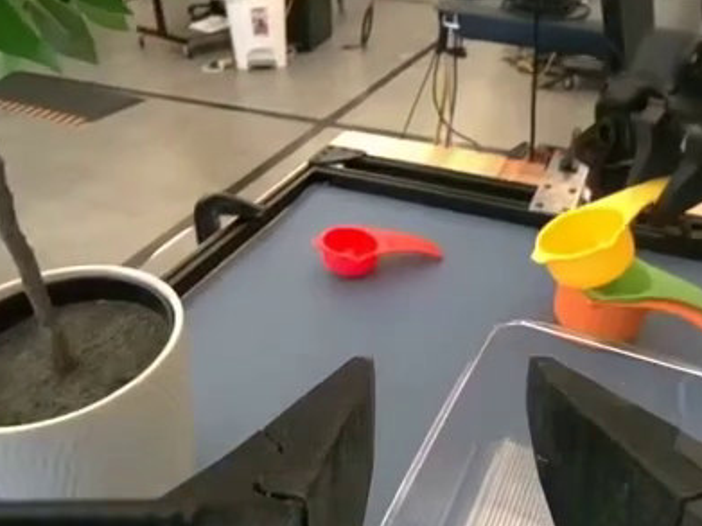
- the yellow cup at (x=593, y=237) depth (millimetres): 444
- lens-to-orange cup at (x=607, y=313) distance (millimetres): 464
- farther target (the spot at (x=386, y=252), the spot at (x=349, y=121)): spot at (x=349, y=121)
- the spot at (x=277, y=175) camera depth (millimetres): 2735
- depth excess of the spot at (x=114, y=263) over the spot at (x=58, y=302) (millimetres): 1796
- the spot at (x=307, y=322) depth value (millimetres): 530
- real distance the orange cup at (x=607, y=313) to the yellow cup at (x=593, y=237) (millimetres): 68
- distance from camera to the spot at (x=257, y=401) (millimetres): 451
